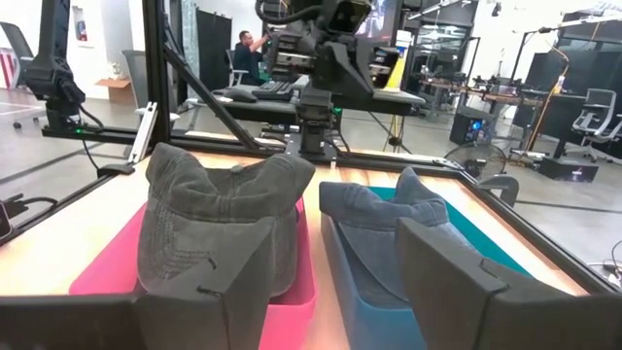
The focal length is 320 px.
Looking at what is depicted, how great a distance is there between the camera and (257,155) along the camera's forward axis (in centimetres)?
76.9

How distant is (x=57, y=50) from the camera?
2.251 ft

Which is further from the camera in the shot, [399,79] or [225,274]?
[399,79]

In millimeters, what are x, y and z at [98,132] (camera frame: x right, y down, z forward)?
(-527, -109, 777)

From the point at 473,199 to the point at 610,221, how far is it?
9.918ft

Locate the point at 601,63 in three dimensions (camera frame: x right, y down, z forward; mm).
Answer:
(3558, -1380, 3817)

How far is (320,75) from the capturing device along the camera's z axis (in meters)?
0.39

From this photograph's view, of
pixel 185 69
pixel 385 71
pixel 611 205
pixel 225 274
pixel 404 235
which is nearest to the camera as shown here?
pixel 225 274

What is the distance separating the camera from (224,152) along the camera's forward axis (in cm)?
76.4

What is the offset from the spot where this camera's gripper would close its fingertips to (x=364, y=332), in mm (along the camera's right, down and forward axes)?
(37, 118, 164)

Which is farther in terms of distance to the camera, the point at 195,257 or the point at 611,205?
the point at 611,205

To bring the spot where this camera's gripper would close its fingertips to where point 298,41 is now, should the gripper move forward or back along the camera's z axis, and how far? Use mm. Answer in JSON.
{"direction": "forward", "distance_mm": 259}

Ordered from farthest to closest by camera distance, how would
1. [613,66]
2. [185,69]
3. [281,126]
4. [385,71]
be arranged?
[613,66] > [281,126] > [185,69] > [385,71]

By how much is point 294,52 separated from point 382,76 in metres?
0.14

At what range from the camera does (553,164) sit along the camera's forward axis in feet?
11.53

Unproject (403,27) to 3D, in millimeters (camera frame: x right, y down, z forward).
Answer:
(302, -480, 1010)

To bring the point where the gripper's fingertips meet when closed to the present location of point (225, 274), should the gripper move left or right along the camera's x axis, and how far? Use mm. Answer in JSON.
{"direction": "left", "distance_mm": 28}

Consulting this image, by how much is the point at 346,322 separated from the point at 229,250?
0.886ft

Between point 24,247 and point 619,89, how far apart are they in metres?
5.63

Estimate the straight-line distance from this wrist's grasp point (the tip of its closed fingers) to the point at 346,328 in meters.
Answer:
0.24

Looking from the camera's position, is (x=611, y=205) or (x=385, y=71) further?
(x=611, y=205)

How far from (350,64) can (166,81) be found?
0.52m

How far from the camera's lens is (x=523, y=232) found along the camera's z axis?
52.6cm

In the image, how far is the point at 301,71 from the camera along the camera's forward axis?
39.0cm

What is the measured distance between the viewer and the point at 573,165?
11.437 ft

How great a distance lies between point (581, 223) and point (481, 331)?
11.016ft

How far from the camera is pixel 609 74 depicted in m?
3.86
